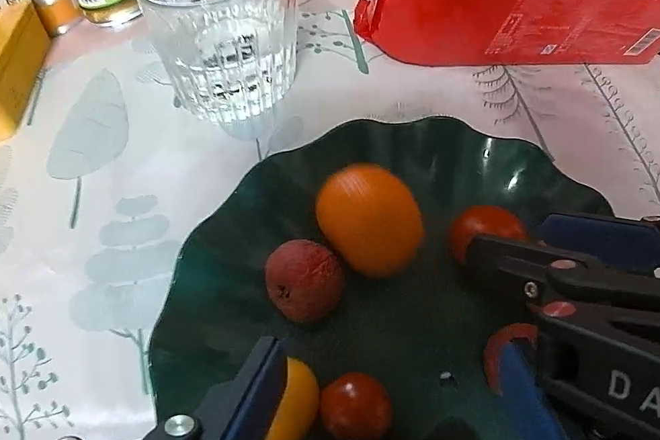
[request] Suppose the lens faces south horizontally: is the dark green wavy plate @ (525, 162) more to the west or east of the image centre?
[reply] west
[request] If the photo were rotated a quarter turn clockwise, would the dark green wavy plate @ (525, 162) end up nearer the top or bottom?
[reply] bottom
